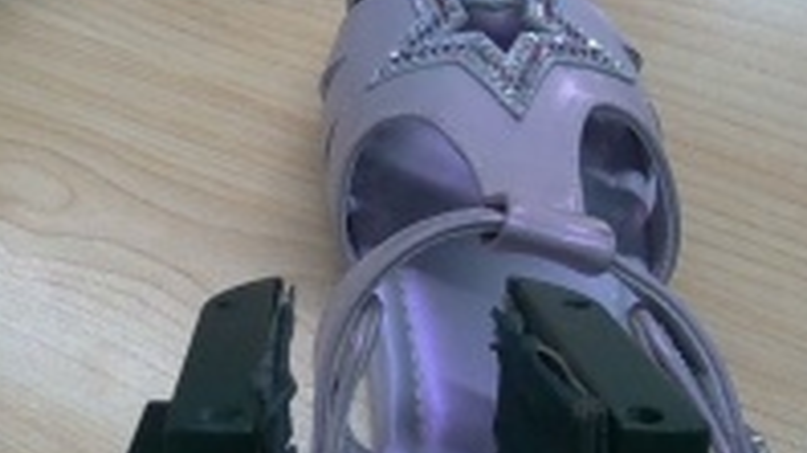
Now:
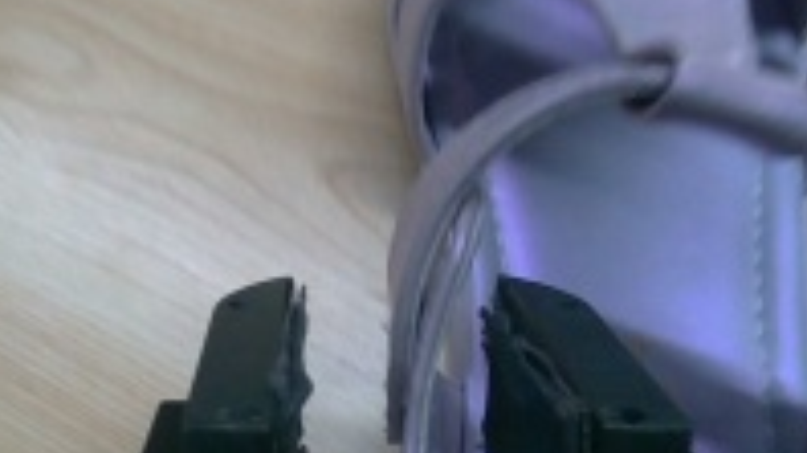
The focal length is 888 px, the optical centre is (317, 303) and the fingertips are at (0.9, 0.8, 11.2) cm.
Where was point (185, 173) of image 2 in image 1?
[153, 286]
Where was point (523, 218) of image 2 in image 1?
[407, 323]
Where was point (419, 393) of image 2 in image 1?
[332, 452]
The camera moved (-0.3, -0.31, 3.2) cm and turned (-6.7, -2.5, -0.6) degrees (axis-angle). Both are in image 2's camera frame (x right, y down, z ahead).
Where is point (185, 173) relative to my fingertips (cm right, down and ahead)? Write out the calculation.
In image 1: (153, 286)
Lens distortion: small
Corrected for the turn = (153, 286) rotated by (6.7, 2.5, 0.6) degrees = (192, 180)
Disparity in x = 192 - 185 = 7 px, too small to triangulate
Estimated depth ~ 16.4 cm
Right of the camera = (x - centre x) * depth / focal length = (185 - 317) * 16.4 / 888 = -2.4 cm
Down from the camera = (y - centre y) * depth / focal length = (173 - 303) * 16.4 / 888 = -2.4 cm
Offset = (right, down, depth) - fingertips = (-2.4, -2.4, 16.4) - (0.9, 0.8, 11.2) = (-3.3, -3.2, 5.2) cm
Is that point where the fingertips would close? no
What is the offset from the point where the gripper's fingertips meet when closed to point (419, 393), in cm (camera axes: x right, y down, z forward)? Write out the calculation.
In image 1: (332, 452)
Lens distortion: small
Corrected for the turn = (332, 452) rotated by (6.7, 2.5, 0.6) degrees = (369, 347)
Disparity in x = 369 - 419 = -50 px
Pixels from centre = 369 - 317 = 52 px
Depth = (focal length * move right - pixels from centre * move ahead) / disparity = (888 * (-0.3) - 52 * 3.2) / (-50) = (-266.4 - 166.4) / (-50) = -432.8 / (-50) = 8.7 cm
Right of the camera = (x - centre x) * depth / focal length = (419 - 317) * 8.7 / 888 = 1.0 cm
Down from the camera = (y - centre y) * depth / focal length = (393 - 303) * 8.7 / 888 = 0.9 cm
Offset = (right, down, depth) - fingertips = (1.0, 0.9, 8.7) - (0.9, 0.8, 11.2) = (0.1, 0.1, -2.5) cm
Is that point where the fingertips would close? yes
